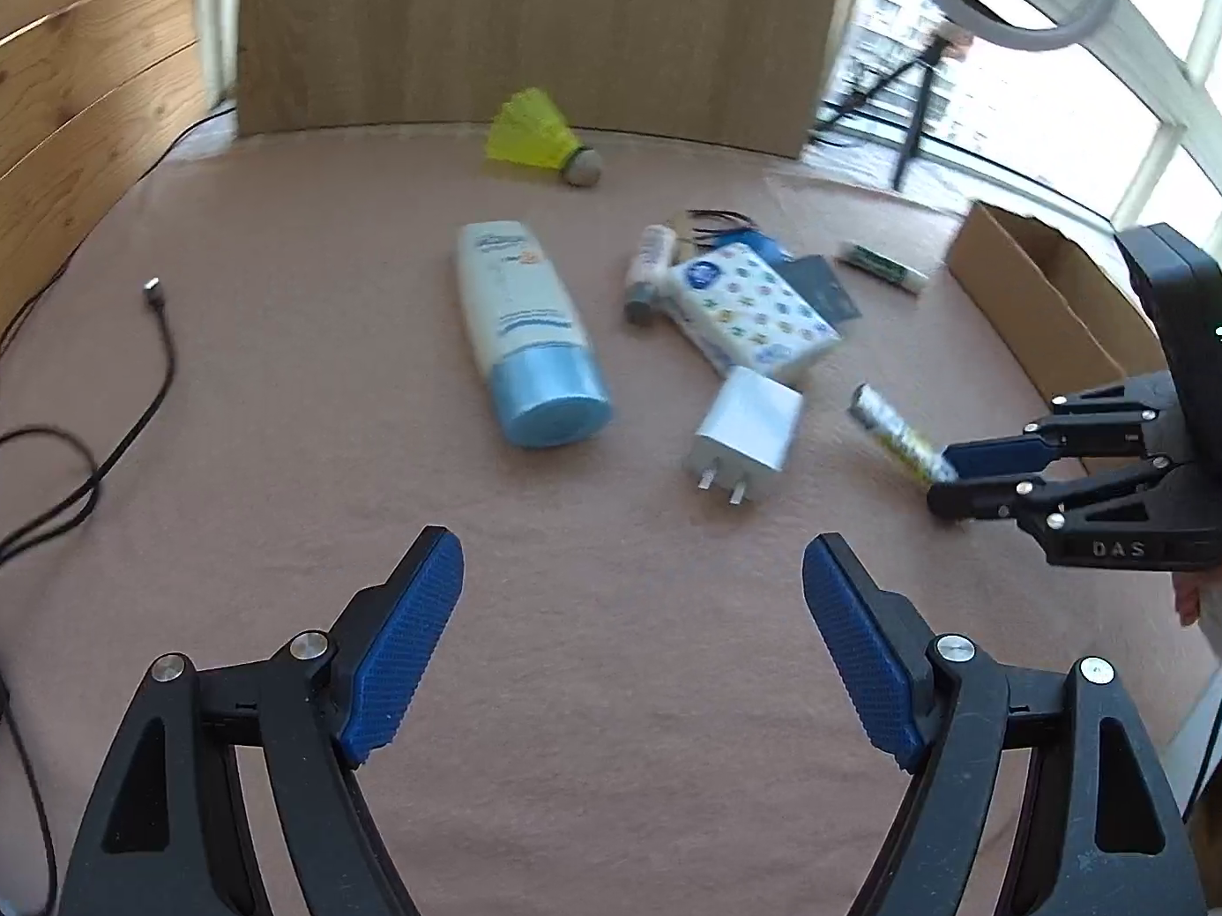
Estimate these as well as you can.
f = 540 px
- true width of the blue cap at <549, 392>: 4.2 cm.
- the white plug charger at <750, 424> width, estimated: 3.5 cm.
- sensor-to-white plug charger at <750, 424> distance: 21.0 cm.
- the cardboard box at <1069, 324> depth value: 27.9 cm.
